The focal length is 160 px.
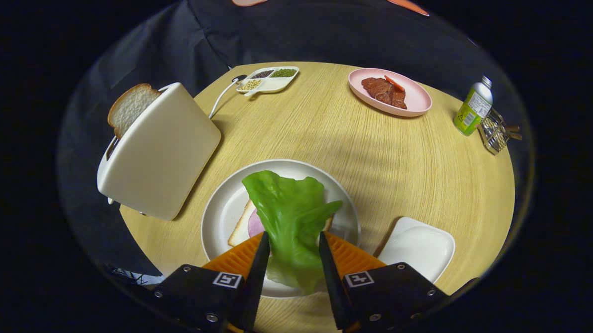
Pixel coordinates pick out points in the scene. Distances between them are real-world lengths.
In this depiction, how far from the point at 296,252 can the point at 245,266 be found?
0.052 metres

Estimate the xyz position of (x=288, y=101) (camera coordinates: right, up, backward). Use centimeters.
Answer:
(-1.8, 16.4, -33.2)

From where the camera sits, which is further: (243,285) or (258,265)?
(258,265)

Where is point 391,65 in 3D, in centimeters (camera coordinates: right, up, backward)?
(31.4, 38.5, -36.9)

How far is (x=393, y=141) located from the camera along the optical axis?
23.6cm

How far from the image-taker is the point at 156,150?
0.502 feet

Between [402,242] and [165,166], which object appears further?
[165,166]

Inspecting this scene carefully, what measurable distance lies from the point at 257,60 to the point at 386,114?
0.770 m

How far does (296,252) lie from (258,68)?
0.634m

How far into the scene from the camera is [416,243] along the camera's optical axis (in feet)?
0.471

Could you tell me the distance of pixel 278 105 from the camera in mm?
329

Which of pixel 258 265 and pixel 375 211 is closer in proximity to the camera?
pixel 258 265

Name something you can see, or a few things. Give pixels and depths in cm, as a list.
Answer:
- round white plate [221, 212]: 19.5 cm
- cream toaster [158, 151]: 15.7 cm
- floppy green lettuce leaf [291, 218]: 14.0 cm
- round wooden table [394, 168]: 21.3 cm
- empty white square tray [417, 248]: 14.0 cm

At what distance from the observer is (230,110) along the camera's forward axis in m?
0.352

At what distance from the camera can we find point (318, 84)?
353 millimetres

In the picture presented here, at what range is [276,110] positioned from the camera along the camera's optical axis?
319 mm

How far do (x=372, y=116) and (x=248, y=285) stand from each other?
12.76 inches

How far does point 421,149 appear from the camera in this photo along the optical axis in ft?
0.712
